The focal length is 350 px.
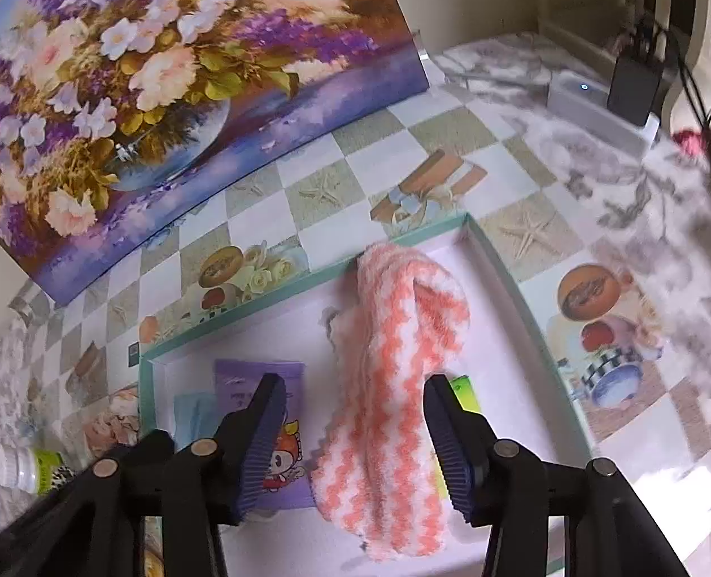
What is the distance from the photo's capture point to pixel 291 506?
7.65 inches

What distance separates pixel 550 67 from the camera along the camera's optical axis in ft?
0.973

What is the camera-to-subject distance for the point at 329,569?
172 millimetres

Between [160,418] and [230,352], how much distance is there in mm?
89

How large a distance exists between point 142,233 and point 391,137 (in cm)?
30.3

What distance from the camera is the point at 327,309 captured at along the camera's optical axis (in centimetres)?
25.0

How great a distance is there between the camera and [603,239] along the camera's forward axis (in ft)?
0.687

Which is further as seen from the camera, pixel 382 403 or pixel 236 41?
pixel 236 41

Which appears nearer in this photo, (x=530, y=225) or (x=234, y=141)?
(x=530, y=225)

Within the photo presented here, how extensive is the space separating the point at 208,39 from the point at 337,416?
1.119 ft

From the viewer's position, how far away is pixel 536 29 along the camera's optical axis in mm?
351

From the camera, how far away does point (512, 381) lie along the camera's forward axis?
0.634 feet

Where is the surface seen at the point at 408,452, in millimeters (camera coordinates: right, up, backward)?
(27, -83, -161)

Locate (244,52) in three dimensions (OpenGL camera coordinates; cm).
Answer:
(-10.4, 22.3, -26.0)

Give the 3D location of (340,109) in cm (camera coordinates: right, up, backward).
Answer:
(-1.5, 18.4, -32.2)

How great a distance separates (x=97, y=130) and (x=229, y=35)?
17.0 centimetres

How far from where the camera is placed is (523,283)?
0.717 ft

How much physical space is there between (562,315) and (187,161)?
0.369 m

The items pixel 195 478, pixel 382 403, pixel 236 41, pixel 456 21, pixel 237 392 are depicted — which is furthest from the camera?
pixel 456 21

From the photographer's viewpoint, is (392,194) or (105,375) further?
(105,375)

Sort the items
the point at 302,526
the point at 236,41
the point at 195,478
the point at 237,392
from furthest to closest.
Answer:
the point at 236,41 > the point at 237,392 > the point at 302,526 > the point at 195,478

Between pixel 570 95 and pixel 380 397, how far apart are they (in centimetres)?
31.0

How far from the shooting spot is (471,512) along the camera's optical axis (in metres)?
0.064
